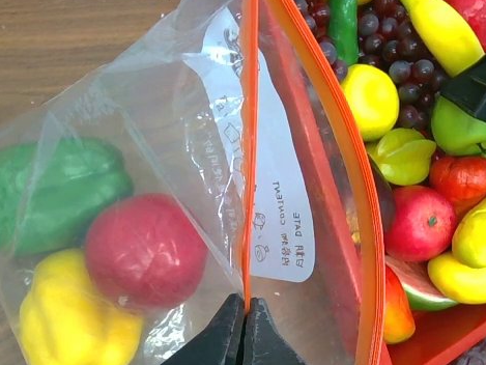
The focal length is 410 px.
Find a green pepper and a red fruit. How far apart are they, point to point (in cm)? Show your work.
Green pepper: pixel (38, 198), depth ≈ 26.0 cm
Red fruit: pixel (423, 228), depth ≈ 37.5 cm
Gap across the image ≈ 29.3 cm
Depth gap = 37.5 - 26.0 = 11.5 cm
Distance = √(gap across the image² + depth gap²) = √(29.3² + 11.5²) = 31.5 cm
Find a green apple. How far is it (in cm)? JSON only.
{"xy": [460, 135], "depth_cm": 38.3}
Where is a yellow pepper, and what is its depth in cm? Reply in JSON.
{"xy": [75, 335], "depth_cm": 23.8}
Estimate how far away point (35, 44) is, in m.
0.31
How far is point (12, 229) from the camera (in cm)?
26.0
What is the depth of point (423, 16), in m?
0.35
